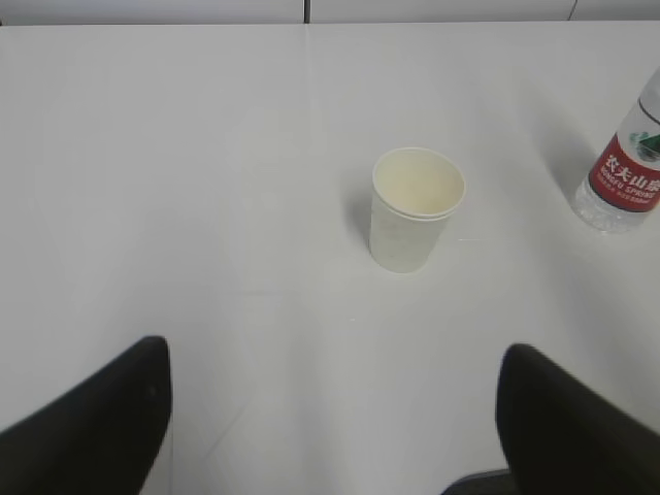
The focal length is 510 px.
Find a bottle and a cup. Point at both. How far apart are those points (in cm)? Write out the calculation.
Bottle: at (617, 195), depth ~ 44.5 cm
Cup: at (418, 186), depth ~ 41.0 cm
Offset in the image plane ~ 17.8 cm
Depth offset = 44.5 - 41.0 = 3.5 cm
Total distance = sqrt(offset in the image plane**2 + depth offset**2) = sqrt(17.8**2 + 3.5**2) = 18.1 cm
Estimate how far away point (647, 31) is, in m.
0.744
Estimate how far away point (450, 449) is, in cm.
34.2
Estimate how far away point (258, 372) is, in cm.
36.7
